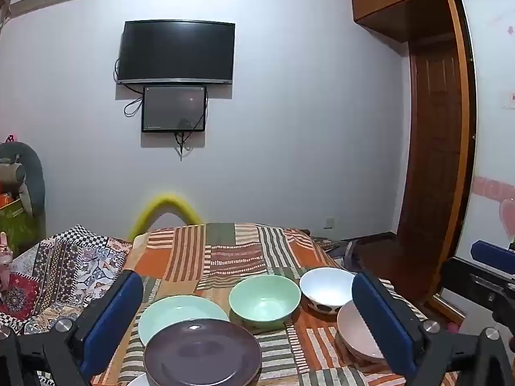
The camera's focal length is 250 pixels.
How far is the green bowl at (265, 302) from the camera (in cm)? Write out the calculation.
Actual size ~ 14.7 cm
Edge pixels: (228, 298), (300, 298)
Apparent size = 300 - 228 = 72 px
Distance from the camera = focal length * actual size / apparent size = 250 * 14.7 / 72 = 51.0 cm
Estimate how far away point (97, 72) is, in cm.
127.8
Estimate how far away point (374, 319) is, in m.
0.087
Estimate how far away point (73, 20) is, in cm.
110.2
